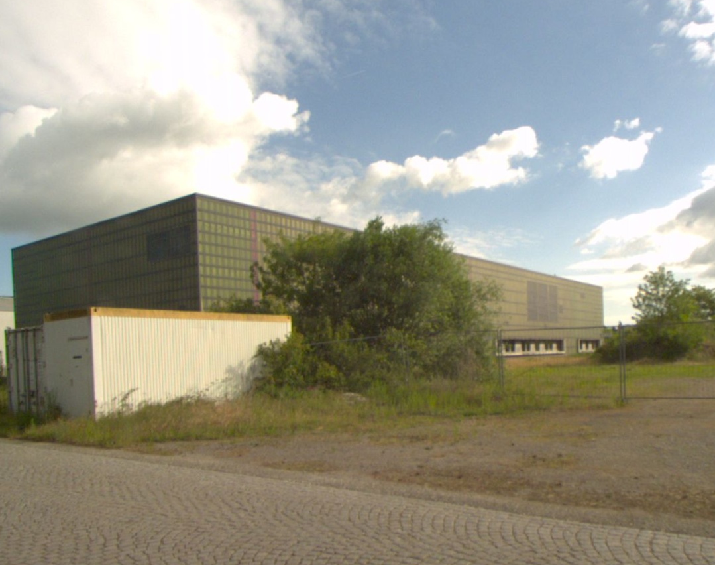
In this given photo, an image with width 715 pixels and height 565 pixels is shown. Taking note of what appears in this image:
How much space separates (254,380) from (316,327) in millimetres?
3734

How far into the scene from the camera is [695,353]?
45.7 m

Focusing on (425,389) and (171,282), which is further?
(171,282)

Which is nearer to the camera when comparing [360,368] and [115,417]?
[115,417]

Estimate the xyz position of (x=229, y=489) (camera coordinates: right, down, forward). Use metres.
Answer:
(-1.60, 2.63, 7.59)

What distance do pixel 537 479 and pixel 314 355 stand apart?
37.7ft

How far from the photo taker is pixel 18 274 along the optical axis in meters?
48.2

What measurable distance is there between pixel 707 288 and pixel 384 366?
6649 centimetres

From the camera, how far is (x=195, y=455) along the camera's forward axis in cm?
1036

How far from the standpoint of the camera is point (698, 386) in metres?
19.6

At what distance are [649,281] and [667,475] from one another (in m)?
46.0

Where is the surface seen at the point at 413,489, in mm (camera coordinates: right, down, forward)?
(712, 2597, 7287)

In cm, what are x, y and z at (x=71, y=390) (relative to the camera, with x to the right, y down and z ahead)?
(-695, 270, 1541)

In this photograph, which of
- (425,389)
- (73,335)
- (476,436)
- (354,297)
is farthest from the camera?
(354,297)

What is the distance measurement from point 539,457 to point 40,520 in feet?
21.4

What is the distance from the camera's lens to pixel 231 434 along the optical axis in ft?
39.9

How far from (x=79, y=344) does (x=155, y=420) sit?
3089 millimetres

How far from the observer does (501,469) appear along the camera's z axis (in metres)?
8.15

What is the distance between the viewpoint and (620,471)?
745 cm

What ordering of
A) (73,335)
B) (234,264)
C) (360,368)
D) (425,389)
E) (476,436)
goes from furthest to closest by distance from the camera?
(234,264)
(360,368)
(425,389)
(73,335)
(476,436)

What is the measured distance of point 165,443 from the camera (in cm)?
1158

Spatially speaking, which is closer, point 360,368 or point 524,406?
point 524,406

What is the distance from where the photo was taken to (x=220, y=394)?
1667 cm
